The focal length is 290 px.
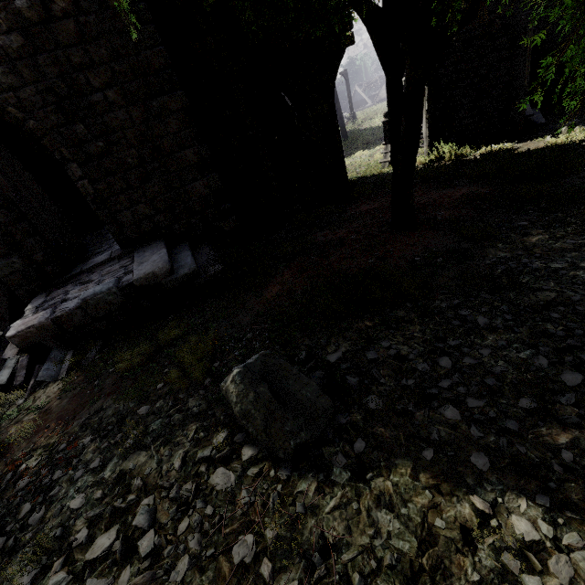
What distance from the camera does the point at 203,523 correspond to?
2.63 meters

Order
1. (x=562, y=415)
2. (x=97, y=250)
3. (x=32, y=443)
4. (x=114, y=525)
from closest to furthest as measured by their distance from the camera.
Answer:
(x=562, y=415) → (x=114, y=525) → (x=32, y=443) → (x=97, y=250)

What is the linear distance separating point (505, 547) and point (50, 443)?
5.36 meters

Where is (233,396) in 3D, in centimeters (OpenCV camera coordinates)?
(-56, 99, 280)

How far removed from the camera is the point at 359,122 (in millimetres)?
29297

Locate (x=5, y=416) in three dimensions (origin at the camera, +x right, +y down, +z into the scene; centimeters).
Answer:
(-497, 214, 506)

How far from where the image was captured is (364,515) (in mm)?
2342

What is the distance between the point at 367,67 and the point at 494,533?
72.7 metres

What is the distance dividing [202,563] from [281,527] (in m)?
0.68

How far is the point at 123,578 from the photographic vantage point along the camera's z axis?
242 cm

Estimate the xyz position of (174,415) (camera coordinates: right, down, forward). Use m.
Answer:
(-1.58, 1.64, 3.91)

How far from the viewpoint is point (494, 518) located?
2.08 m

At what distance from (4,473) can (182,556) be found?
3.31 m

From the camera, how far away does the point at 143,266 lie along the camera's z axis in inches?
271

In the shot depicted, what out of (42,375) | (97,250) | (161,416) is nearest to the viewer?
(161,416)

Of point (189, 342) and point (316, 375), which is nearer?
point (316, 375)

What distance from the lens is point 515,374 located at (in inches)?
119

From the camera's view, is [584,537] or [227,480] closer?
[584,537]

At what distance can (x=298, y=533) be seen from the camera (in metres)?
2.36

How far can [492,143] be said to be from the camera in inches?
425

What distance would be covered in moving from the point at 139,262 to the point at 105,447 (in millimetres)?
4559

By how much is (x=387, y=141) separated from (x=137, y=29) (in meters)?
11.2

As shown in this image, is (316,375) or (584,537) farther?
(316,375)
